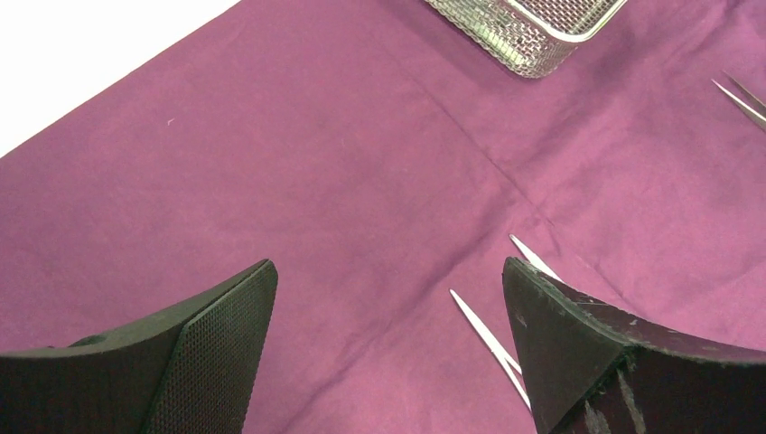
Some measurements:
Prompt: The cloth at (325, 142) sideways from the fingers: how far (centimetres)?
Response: 5.3 cm to the left, roughly.

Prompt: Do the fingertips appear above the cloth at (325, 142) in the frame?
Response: No.

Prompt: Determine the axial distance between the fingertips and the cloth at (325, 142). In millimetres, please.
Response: Approximately 175 mm.

